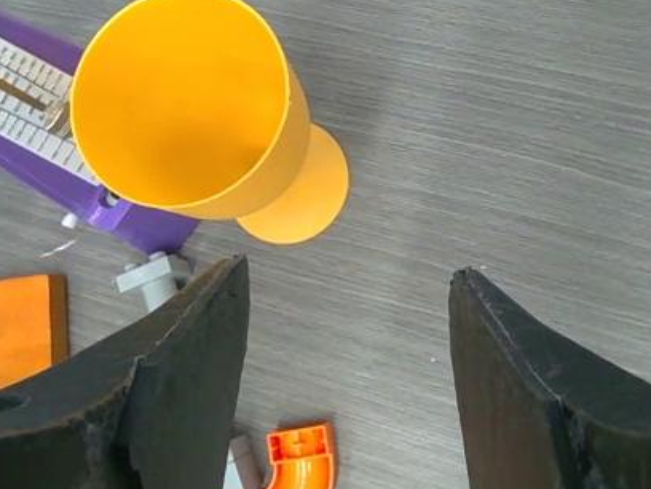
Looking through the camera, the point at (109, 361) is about 92 millimeters away.
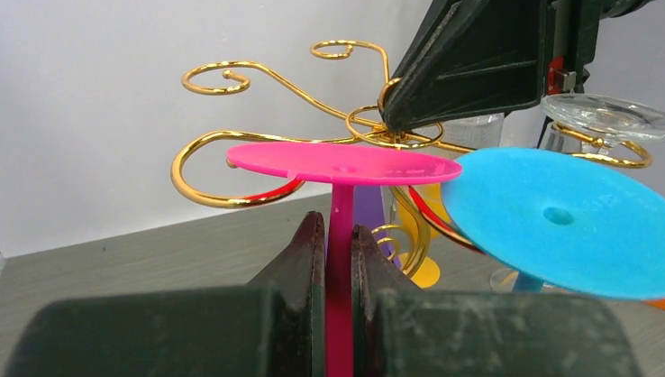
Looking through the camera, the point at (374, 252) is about 109 millimeters away.
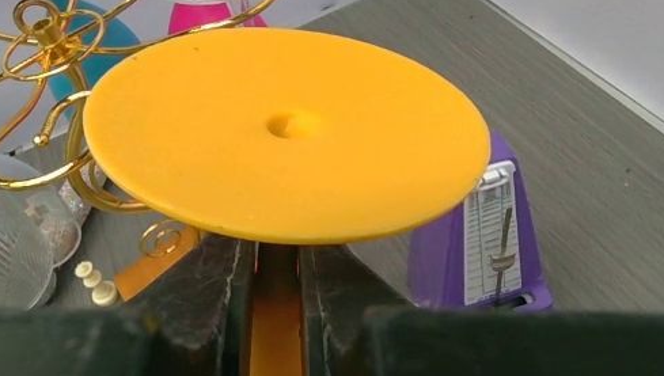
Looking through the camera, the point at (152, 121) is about 105 millimeters away.
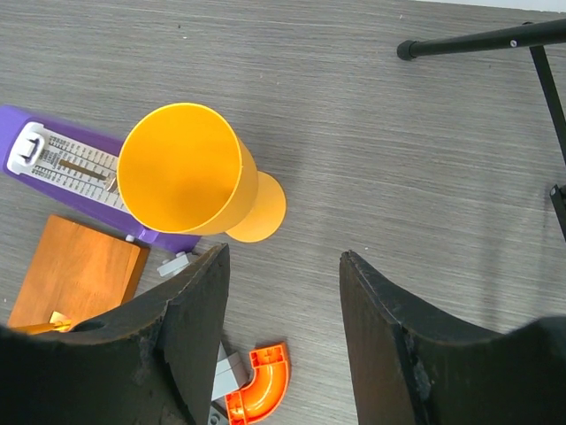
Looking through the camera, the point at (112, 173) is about 279 millimeters away.
